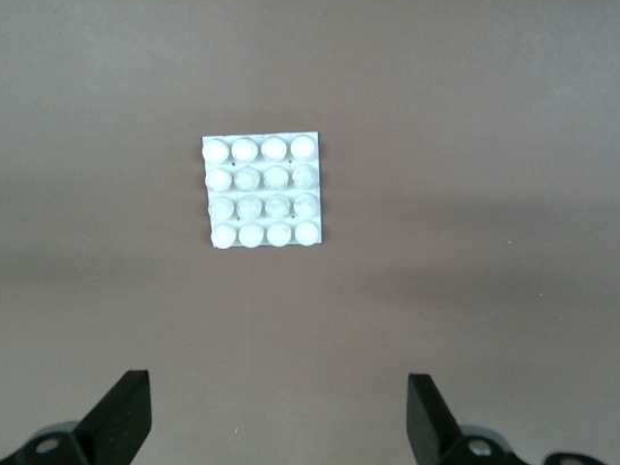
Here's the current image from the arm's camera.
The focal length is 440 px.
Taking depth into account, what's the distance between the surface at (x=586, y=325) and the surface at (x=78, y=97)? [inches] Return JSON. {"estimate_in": 26}
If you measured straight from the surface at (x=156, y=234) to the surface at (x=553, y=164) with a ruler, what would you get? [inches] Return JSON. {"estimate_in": 18}
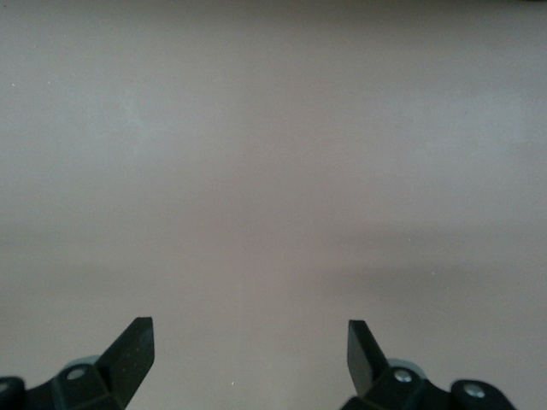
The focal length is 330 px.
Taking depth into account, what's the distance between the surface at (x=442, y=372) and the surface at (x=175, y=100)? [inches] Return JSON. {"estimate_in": 28}
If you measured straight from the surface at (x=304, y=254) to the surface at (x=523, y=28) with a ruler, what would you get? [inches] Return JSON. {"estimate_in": 21}
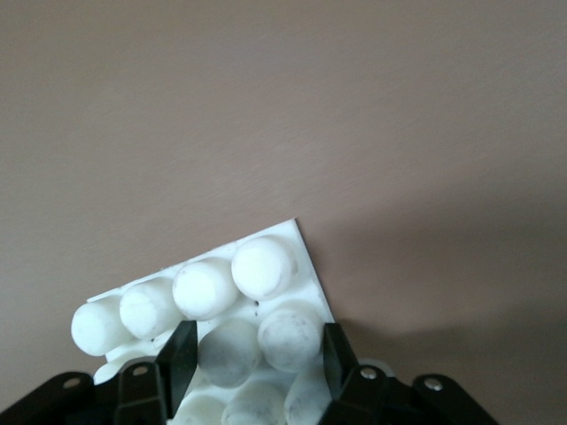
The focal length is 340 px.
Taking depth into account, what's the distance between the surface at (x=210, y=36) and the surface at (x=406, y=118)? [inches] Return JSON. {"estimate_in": 4}
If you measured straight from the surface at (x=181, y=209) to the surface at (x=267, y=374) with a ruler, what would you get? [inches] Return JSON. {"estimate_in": 4}
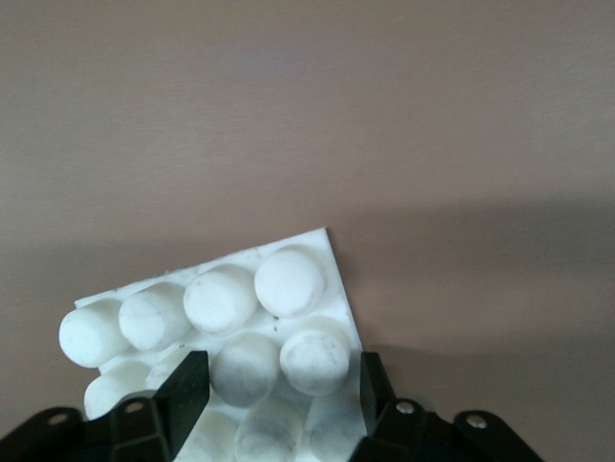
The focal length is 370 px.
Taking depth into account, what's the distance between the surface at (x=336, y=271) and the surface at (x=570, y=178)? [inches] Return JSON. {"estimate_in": 4}
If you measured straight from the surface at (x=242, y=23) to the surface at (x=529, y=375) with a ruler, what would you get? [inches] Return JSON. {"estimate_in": 7}
